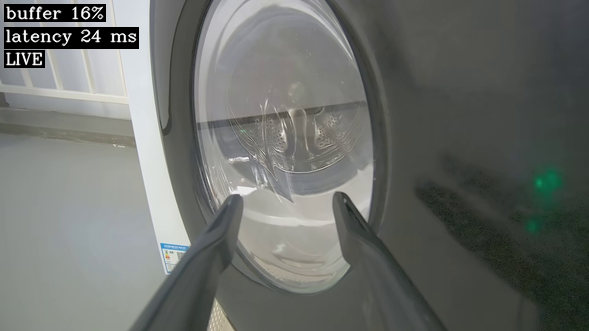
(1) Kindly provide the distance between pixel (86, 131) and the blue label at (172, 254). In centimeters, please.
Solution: About 106.0 cm
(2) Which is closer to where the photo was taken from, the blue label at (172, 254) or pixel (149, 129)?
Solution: Pixel (149, 129)
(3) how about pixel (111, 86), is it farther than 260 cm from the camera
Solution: No
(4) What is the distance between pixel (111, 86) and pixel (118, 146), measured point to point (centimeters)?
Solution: About 32.3 cm
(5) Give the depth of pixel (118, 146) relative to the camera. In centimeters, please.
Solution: About 112.9 cm
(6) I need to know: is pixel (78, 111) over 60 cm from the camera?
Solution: Yes
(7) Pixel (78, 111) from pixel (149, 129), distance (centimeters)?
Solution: About 134.0 cm
